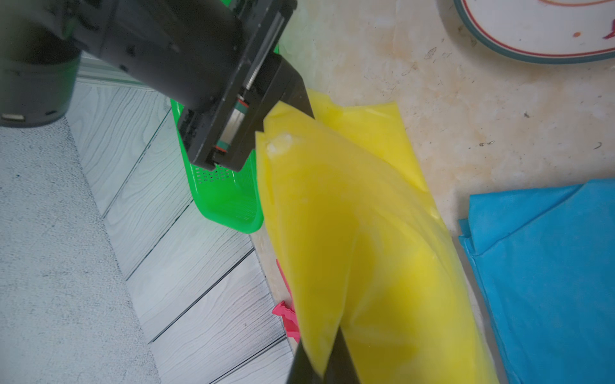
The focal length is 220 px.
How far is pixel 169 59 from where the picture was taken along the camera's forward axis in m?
0.106

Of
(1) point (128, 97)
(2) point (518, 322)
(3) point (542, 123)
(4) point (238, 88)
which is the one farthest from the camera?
(1) point (128, 97)

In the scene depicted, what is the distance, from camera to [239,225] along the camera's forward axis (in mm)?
340

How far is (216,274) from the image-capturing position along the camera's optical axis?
508mm

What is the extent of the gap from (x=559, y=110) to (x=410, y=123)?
0.115m

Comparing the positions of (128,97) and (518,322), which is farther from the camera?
(128,97)

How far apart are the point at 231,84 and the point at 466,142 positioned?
223 millimetres

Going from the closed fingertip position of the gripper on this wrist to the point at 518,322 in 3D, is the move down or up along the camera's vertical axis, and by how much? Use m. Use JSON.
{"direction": "down", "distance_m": 0.057}

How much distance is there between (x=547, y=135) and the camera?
181 mm

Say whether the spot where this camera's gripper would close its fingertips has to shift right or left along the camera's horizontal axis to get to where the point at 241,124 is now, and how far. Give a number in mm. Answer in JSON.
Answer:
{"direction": "left", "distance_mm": 44}

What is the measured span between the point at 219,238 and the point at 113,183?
30.4 centimetres

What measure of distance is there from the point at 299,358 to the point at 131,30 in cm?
14.4

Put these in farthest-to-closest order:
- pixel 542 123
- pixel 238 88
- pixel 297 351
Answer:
pixel 542 123, pixel 238 88, pixel 297 351

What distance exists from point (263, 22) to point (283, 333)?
1.898 ft

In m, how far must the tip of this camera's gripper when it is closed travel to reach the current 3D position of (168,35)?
0.142

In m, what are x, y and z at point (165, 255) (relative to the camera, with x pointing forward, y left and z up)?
(0.506, 0.349, -0.121)

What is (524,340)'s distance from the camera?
0.203m

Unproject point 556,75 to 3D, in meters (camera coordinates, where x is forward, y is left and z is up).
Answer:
(0.171, -0.194, 0.095)

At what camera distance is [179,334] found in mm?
498

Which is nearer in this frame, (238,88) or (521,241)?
(238,88)

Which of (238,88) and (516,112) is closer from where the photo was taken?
(238,88)

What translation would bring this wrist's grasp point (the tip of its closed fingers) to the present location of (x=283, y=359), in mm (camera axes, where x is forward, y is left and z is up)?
(438, 76, -318)

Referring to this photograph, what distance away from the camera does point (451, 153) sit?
22.7 centimetres

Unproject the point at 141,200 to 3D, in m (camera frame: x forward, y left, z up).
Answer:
(0.515, 0.415, 0.002)

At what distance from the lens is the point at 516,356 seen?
209mm

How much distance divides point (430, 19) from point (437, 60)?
3.8 cm

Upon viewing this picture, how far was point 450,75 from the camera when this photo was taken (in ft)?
0.701
